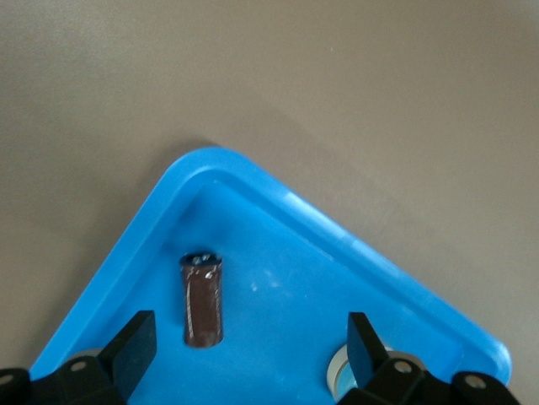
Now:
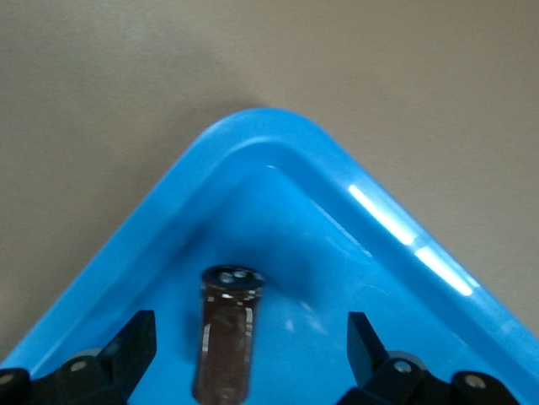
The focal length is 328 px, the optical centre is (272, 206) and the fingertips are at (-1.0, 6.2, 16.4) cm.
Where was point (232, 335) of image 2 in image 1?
[205, 298]
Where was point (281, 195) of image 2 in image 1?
[228, 199]
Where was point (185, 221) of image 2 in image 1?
[164, 226]
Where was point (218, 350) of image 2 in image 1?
[197, 309]
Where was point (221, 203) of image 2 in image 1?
[187, 210]
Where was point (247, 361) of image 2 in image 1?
[218, 314]
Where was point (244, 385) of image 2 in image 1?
[219, 330]
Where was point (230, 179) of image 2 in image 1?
[191, 193]
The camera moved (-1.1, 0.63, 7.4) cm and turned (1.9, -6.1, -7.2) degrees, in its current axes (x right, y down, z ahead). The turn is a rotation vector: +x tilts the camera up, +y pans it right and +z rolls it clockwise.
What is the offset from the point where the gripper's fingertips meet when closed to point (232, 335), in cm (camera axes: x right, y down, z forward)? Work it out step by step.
Match in image 1: (205, 298)
Lens distortion: small
With the camera's turn undone = (205, 298) rotated by (-1.9, 6.1, 7.2) degrees = (229, 301)
Disparity in y = 301 - 335 = -34 px
Pixels from centre = 301 - 206 = 95 px
Depth = (focal length * move down - pixels from centre * move ahead) / disparity = (328 * 0.63 - 95 * 7.4) / (-34) = (206.64 - 703) / (-34) = -496.36 / (-34) = 14.6 cm
Right of the camera = (x - centre x) * depth / focal length = (232 - 272) * 14.6 / 328 = -1.8 cm
Down from the camera = (y - centre y) * depth / focal length = (335 - 206) * 14.6 / 328 = 5.7 cm
Offset = (right, down, depth) - fingertips = (-1.8, 5.7, 14.6) - (-1.0, 6.2, 16.4) = (-0.8, -0.5, -1.8) cm
Is that point where the fingertips would close? yes
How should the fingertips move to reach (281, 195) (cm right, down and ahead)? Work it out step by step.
Match in image 1: (228, 199)
Lens distortion: small, but the parallax is too slight for a reliable depth
Depth by eye: about 16.2 cm
Right of the camera = (x - centre x) * depth / focal length = (281 - 272) * 16.2 / 328 = 0.4 cm
Down from the camera = (y - centre y) * depth / focal length = (195 - 206) * 16.2 / 328 = -0.5 cm
Offset = (right, down, depth) - fingertips = (0.4, -0.5, 16.2) - (-1.0, 6.2, 16.4) = (1.4, -6.7, -0.2) cm
Is that point where the fingertips would close? no
